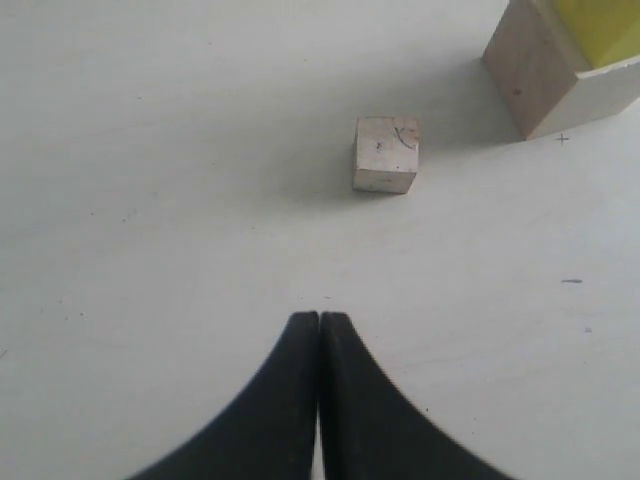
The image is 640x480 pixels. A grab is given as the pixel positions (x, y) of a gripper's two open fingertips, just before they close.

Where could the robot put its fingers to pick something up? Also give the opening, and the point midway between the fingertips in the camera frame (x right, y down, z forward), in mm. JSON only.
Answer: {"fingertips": [[338, 163], [424, 165]], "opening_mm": 61, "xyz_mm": [45, -38, 349]}

